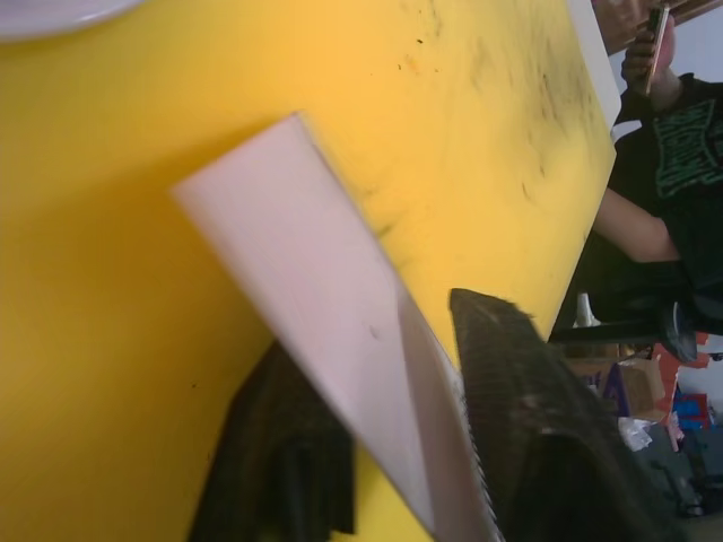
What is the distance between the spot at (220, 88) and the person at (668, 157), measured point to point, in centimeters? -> approx 102.7cm
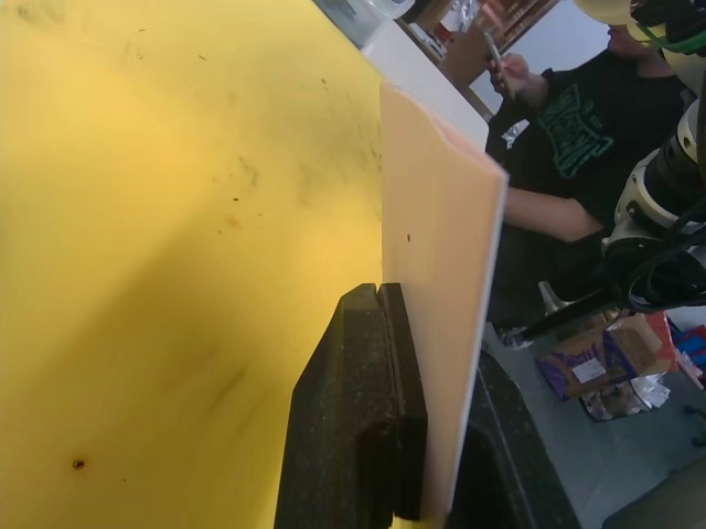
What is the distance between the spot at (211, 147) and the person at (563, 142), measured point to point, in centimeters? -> approx 94.4cm
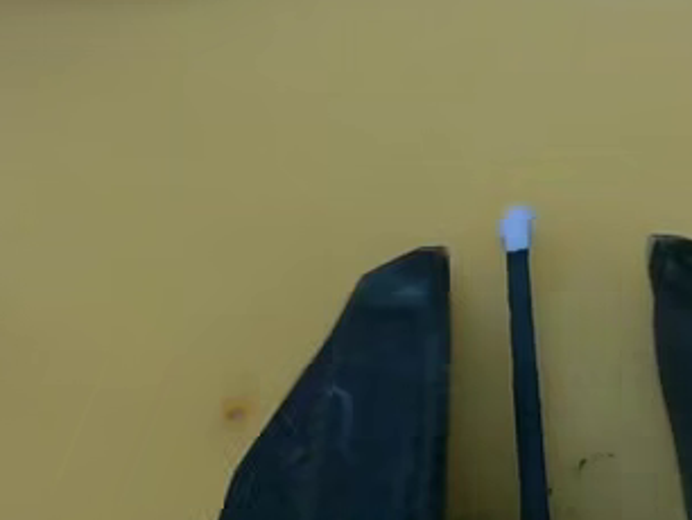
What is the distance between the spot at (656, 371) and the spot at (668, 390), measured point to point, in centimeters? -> approx 0.4cm
